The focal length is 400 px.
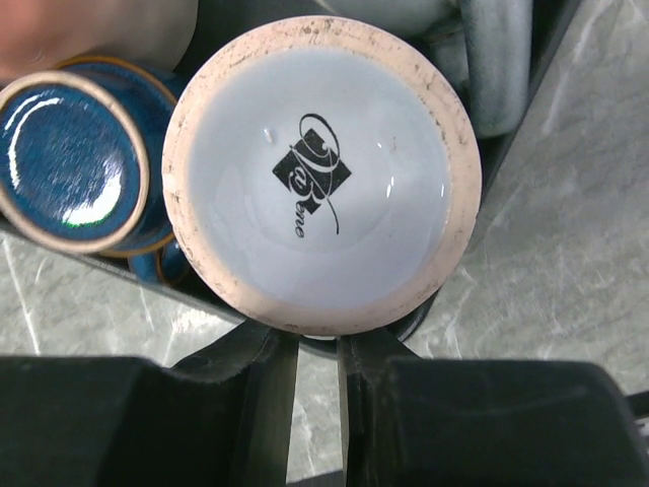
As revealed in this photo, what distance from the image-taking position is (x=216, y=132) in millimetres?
88

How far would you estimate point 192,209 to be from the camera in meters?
0.091

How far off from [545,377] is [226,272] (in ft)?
0.242

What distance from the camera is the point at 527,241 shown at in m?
0.182

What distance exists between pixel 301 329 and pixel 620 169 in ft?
0.518

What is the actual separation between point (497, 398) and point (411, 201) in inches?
2.40

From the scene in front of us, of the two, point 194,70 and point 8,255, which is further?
point 8,255

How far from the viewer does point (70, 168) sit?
0.111 meters

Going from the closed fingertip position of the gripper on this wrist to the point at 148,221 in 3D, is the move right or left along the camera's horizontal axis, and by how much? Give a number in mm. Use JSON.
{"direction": "left", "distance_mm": 49}

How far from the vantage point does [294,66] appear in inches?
3.29

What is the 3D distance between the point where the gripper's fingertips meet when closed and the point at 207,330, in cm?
9.6

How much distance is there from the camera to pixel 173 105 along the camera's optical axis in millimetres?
116

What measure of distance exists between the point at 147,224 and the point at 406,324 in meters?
0.111

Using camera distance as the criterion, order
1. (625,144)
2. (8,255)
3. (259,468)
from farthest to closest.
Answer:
(8,255) → (625,144) → (259,468)

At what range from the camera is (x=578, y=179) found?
0.563ft

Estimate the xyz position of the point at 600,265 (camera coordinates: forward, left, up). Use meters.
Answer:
(0.181, -0.123, -0.011)

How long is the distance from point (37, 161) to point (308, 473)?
0.214 m

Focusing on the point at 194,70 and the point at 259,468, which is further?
the point at 194,70

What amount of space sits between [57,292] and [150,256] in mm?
120

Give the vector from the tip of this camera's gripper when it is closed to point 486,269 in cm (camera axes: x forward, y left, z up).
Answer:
(3.9, -7.8, 0.5)

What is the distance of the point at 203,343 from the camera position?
0.717ft

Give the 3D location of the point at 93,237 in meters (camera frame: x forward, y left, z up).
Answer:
(0.115, 0.069, 0.001)

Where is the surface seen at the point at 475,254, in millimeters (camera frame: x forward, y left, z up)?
(187, -67, -6)

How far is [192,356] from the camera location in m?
0.078

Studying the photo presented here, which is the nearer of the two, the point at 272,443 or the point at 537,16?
the point at 272,443

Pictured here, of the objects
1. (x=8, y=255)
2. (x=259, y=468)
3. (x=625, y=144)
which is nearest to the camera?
(x=259, y=468)

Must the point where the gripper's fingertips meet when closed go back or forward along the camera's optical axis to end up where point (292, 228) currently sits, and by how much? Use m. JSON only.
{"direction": "back", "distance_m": 0.057}
